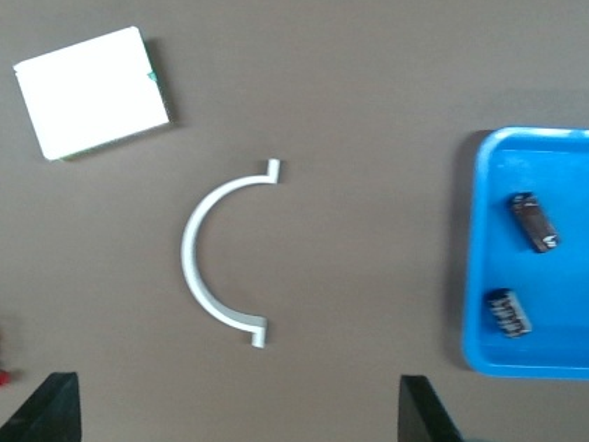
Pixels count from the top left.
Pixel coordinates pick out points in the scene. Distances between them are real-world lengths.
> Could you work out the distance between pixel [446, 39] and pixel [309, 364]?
Approximately 0.381 m.
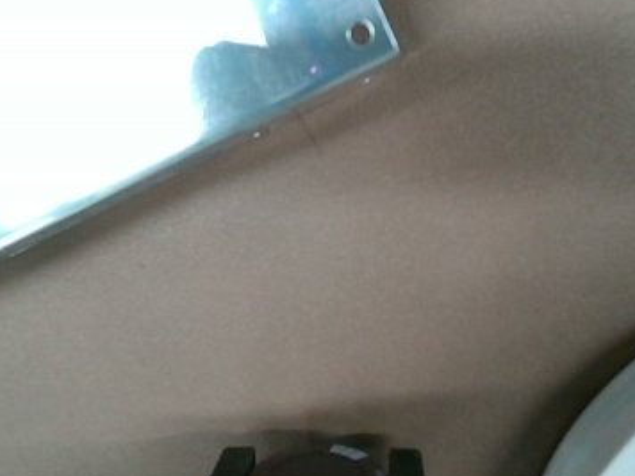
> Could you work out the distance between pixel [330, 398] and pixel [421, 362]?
Approximately 0.023 m.
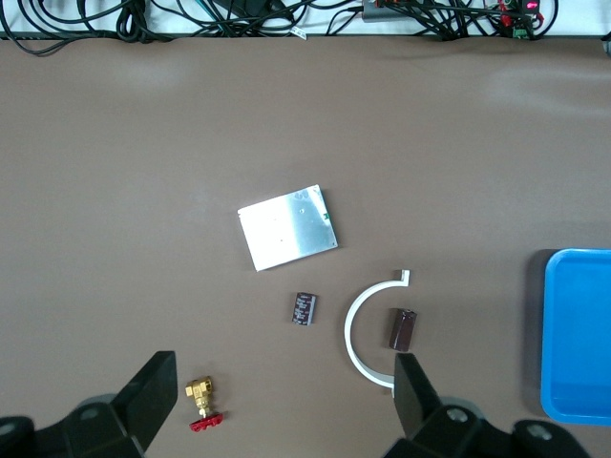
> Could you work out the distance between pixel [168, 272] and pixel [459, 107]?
Approximately 0.544 m.
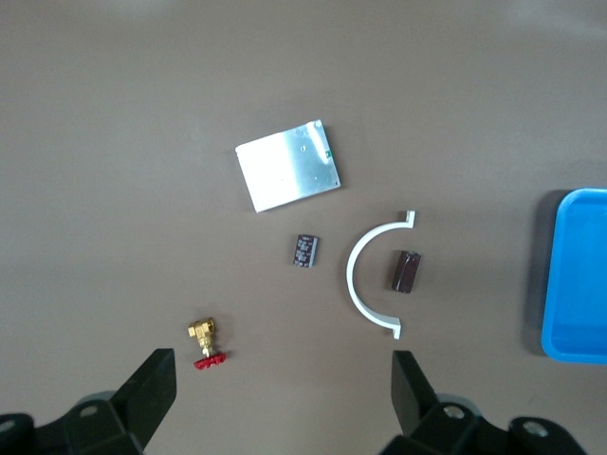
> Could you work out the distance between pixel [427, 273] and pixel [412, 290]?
Approximately 0.036 m.
